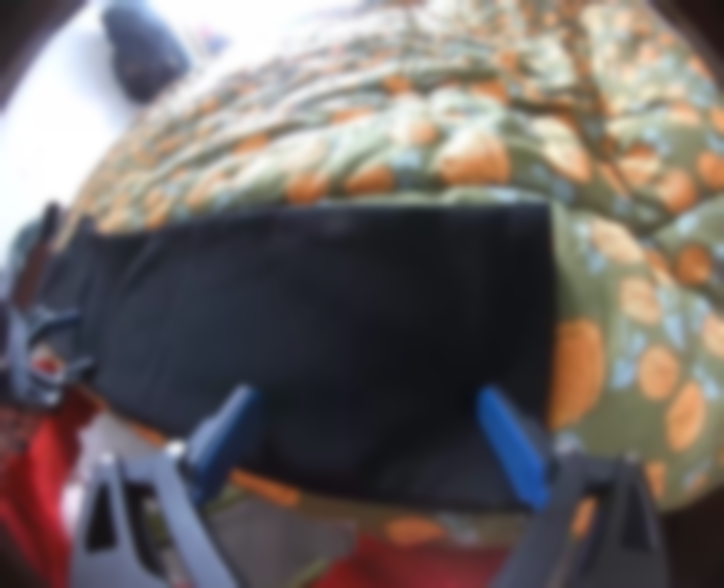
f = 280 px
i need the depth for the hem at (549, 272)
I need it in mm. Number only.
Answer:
102
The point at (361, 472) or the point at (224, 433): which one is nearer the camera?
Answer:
point at (224, 433)
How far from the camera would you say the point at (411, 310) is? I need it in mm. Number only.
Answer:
115
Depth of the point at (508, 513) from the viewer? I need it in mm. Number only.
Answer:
80
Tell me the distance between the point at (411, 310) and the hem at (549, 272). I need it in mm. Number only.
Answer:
65
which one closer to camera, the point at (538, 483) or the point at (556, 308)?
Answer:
point at (538, 483)
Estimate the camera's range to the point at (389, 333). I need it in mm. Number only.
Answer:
115
